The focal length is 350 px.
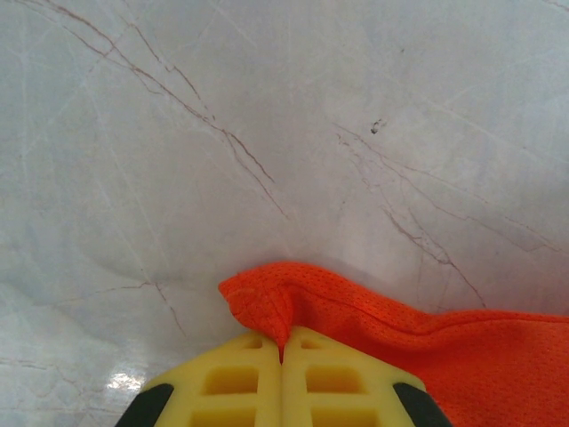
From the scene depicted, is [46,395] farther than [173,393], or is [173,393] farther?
[46,395]

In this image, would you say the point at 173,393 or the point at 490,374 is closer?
the point at 173,393

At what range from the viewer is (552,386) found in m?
0.089

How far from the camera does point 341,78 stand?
0.082 meters

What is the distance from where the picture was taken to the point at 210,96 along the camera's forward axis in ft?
0.262

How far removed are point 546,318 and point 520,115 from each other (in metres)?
0.052

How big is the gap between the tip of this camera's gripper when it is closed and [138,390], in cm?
4.1

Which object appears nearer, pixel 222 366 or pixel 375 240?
pixel 222 366

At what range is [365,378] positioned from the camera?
0.066 meters

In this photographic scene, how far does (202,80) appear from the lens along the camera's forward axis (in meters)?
0.079

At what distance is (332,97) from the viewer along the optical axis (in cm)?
8.3

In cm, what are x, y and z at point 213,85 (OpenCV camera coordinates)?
(-1.5, -2.9, 8.0)

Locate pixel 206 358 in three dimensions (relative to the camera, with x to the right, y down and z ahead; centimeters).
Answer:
(-1.5, 3.0, 7.3)

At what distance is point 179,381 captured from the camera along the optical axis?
6.5cm

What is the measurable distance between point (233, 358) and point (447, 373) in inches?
2.31

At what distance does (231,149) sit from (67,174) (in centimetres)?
3.8

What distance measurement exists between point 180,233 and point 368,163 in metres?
0.050

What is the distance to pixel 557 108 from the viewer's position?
0.291ft

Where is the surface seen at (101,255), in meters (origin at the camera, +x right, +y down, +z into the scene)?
(-0.043, 0.010, 0.085)

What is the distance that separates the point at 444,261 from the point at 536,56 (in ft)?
0.184

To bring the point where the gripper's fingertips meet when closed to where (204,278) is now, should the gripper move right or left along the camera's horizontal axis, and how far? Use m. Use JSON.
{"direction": "left", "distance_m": 0.020}

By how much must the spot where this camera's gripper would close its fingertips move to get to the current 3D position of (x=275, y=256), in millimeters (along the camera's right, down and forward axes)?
(-2, -24, -3)

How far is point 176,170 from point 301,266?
3.8 centimetres

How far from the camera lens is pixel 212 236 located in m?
0.087
